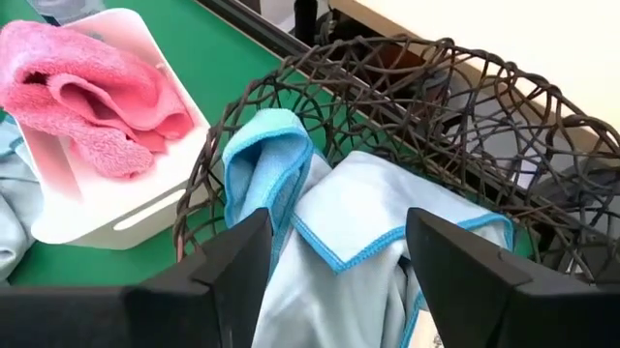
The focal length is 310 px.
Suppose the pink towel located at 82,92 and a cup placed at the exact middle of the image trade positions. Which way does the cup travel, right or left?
Left
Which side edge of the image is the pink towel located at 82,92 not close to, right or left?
Right
